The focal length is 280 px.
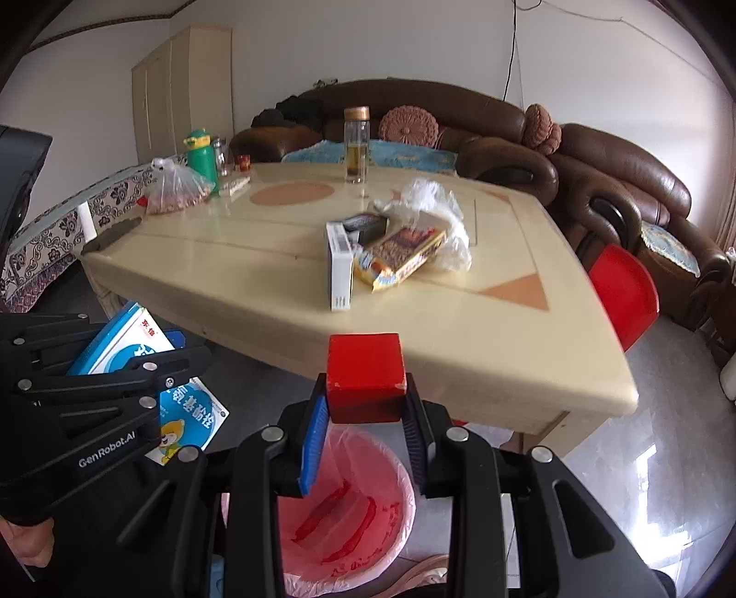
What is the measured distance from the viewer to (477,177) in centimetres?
113.1

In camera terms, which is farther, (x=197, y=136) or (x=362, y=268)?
(x=197, y=136)

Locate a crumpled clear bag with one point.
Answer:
[433, 203]

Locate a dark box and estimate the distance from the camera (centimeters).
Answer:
(364, 226), 38.9 centimeters

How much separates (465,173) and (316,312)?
1193 millimetres

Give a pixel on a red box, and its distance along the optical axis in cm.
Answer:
[366, 375], 10.5 cm

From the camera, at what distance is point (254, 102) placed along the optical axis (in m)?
2.04

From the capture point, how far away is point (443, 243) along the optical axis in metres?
0.34

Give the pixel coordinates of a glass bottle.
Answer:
(357, 145)

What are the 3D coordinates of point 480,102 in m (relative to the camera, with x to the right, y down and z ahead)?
(0.744, -1.342, 1.345)

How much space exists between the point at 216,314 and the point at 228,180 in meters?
0.70

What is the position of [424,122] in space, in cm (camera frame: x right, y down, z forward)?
(36.3, -114.1, 141.7)

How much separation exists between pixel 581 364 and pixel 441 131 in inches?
68.10

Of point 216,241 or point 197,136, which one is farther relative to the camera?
point 197,136

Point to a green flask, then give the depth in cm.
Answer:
(201, 154), 60.2 cm

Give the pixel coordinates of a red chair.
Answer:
[623, 295]

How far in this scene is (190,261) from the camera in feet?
1.24

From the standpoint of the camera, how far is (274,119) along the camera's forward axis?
1.42m

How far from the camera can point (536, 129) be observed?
4.192 ft

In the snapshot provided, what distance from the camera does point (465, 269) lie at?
36.3cm

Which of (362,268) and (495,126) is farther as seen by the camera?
(495,126)

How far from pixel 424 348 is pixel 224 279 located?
265 millimetres

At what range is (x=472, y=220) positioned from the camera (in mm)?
518
